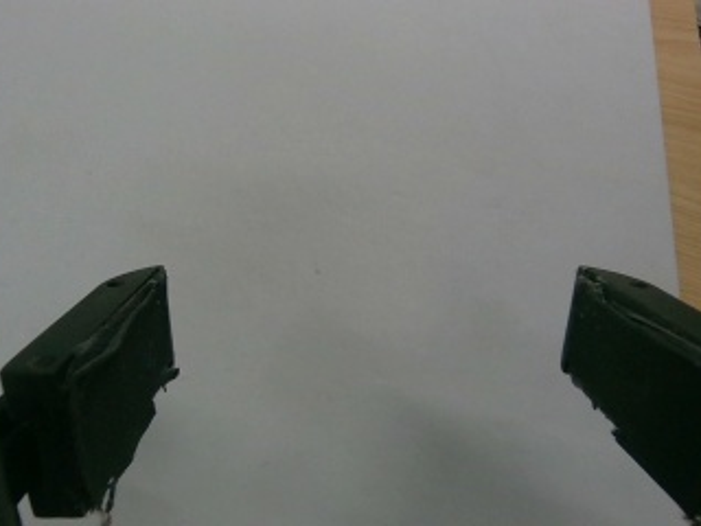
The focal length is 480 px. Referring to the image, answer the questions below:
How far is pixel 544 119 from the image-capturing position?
0.680 feet

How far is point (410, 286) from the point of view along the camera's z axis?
0.507 feet

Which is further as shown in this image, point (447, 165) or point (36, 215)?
point (447, 165)

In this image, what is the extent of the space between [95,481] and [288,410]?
6.7 centimetres

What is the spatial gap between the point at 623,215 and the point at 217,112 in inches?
6.29

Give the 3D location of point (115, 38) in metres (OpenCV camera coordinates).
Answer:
(-0.104, -0.099, 0.204)

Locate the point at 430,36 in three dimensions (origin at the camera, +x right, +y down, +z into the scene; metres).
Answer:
(0.038, -0.109, 0.230)

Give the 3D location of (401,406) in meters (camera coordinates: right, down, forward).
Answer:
(0.014, 0.040, 0.134)

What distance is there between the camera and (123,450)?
7.3 cm

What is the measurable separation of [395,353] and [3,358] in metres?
0.111

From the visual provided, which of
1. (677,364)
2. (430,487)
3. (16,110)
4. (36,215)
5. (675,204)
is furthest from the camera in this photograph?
(675,204)

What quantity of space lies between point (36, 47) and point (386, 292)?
0.183 m

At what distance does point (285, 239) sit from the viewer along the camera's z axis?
15.8 cm

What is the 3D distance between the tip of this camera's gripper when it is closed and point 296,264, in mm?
46

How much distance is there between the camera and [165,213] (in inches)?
6.21

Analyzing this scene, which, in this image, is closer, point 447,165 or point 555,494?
point 555,494

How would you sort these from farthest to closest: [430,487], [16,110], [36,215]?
1. [16,110]
2. [36,215]
3. [430,487]

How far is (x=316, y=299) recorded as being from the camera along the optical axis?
5.83 inches

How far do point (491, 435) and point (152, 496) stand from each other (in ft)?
0.296

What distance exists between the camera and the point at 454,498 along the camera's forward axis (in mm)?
123

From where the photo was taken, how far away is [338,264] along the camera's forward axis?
0.511 feet

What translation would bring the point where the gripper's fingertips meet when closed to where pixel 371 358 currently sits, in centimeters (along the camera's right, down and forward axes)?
(0.3, 2.1, 2.7)

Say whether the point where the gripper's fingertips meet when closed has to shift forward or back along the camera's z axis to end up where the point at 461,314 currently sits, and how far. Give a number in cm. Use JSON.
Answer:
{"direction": "forward", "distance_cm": 3.9}

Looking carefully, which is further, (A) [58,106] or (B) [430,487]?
(A) [58,106]

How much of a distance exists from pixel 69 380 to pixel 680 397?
8.5 cm

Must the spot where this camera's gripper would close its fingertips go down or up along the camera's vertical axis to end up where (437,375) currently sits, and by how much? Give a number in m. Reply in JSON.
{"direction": "down", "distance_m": 0.026}

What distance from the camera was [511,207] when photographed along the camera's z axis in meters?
0.178
